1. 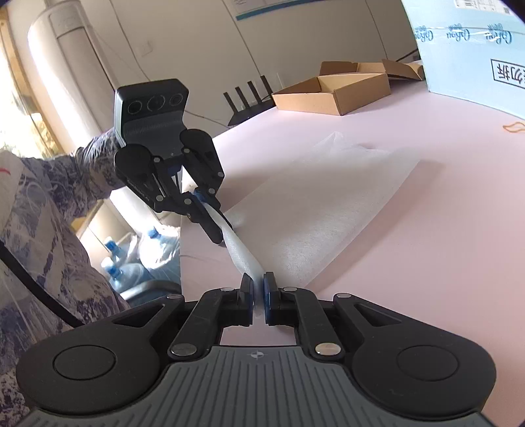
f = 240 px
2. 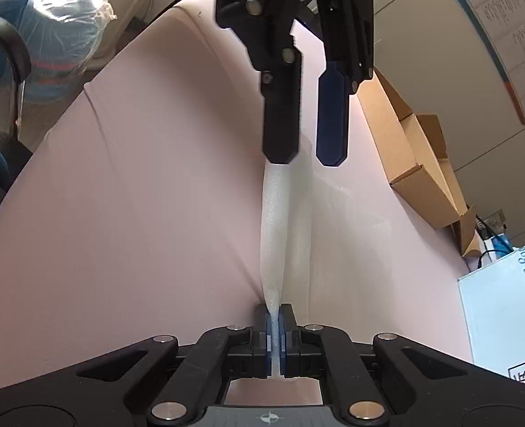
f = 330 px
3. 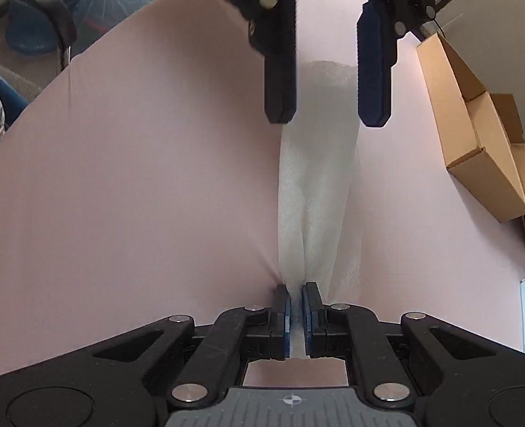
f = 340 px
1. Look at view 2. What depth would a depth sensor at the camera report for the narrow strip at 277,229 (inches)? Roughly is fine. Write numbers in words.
seven inches
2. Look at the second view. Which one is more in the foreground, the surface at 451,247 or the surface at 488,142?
the surface at 451,247
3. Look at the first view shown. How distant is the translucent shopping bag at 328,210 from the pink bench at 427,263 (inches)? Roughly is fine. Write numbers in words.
four inches
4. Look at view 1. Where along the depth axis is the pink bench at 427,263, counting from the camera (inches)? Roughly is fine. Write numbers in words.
five inches
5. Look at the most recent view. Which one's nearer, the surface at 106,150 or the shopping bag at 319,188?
the surface at 106,150
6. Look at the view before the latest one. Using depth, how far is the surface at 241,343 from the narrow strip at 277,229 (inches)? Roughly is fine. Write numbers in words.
three inches
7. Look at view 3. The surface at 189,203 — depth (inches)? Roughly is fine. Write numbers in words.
seven inches
